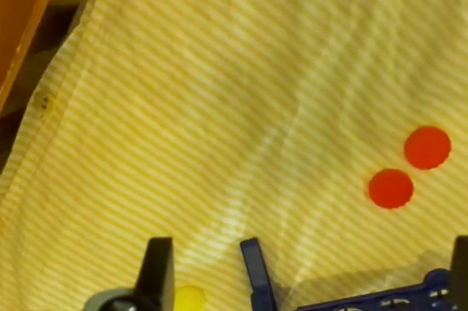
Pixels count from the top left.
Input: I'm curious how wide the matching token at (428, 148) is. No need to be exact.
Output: 34 mm.
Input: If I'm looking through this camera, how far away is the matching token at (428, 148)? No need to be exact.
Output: 375 mm.
